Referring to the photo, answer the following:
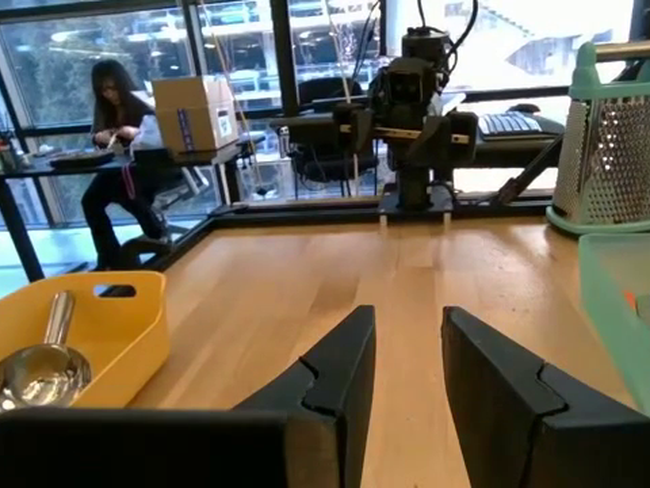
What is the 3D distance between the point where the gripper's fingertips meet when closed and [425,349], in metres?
0.32

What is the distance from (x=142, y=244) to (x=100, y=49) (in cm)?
351.3

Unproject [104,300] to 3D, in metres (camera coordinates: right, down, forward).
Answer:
(-0.218, 0.056, 0.456)

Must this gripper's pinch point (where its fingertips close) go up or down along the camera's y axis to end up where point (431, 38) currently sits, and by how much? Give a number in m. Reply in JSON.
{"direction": "up", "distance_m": 0.293}

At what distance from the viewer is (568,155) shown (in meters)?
0.60

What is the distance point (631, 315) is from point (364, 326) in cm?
32.3

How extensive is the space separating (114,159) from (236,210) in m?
1.66

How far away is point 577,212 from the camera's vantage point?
0.59 meters

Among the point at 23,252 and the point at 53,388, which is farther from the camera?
the point at 23,252

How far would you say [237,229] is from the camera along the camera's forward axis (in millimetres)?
812

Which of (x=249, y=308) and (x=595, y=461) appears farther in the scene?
(x=249, y=308)

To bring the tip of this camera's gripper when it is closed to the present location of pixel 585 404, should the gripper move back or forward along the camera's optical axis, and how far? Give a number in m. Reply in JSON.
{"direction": "back", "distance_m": 0.051}

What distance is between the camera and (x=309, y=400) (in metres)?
0.06

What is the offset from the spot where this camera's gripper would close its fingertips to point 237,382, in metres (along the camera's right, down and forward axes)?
(-0.097, 0.103, 0.289)

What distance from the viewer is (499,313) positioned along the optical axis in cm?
44.7

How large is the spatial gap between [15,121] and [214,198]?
6.113 ft

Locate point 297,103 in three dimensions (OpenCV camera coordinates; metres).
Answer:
(-0.074, -0.387, 1.225)

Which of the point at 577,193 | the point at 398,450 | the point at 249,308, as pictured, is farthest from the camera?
the point at 577,193

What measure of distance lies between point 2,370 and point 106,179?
2550mm

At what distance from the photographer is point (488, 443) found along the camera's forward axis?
72 mm

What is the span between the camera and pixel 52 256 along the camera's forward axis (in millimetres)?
3364

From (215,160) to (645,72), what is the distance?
1889mm

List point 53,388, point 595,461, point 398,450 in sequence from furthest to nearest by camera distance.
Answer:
point 53,388
point 398,450
point 595,461

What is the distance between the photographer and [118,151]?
2.34 meters

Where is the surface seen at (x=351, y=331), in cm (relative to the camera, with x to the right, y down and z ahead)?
(0.5, 1.7, 8.8)

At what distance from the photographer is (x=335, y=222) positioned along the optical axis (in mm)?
787
